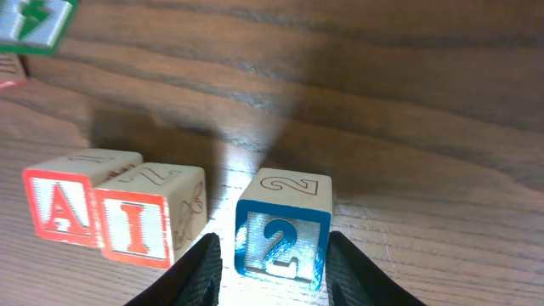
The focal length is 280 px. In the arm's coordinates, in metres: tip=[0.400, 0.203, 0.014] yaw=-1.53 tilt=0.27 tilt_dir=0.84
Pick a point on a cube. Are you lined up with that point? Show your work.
Cube: at (59, 208)
Spot straight below the gripper: (268, 253)
Offset right in the picture ≈ -0.080 m
Offset up in the picture ≈ 0.011 m
Picture right, in the arm's axes = (cos(yaw), sin(yaw)) = (cos(-1.53), sin(-1.53)) = (0.041, -0.999)
Picture up, in the arm's axes = (-sin(yaw), cos(yaw)) = (0.999, 0.041)
Move = offset right * picture right + offset up * picture up = -0.080 * (0.041, -0.999) + 0.011 * (0.999, 0.041) = (0.008, 0.080) m
Goal = tip + move = (0.400, 0.203) + (0.008, 0.080) = (0.408, 0.283) m
Distance to move = sqrt(0.008^2 + 0.080^2) = 0.080 m
Lined up (within 0.02 m)? 0.080 >= 0.02, so no
